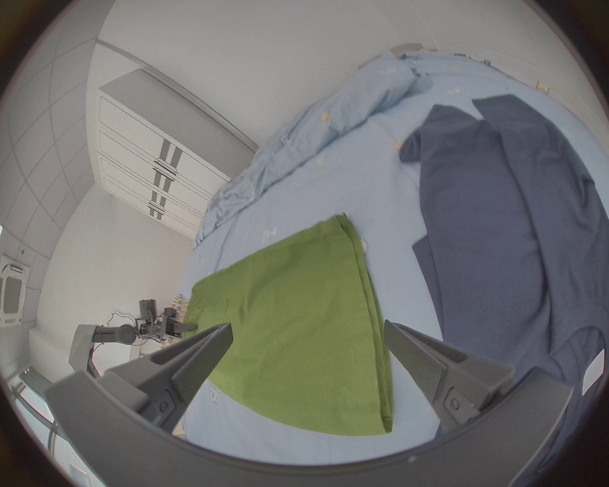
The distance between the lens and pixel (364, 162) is twenty-eight centimetres.
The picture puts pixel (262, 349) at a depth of twenty-one centimetres.
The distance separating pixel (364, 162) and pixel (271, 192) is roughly thirty-three centimetres.
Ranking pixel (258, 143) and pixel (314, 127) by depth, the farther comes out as pixel (258, 143).
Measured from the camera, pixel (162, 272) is two hundred thirteen centimetres away.
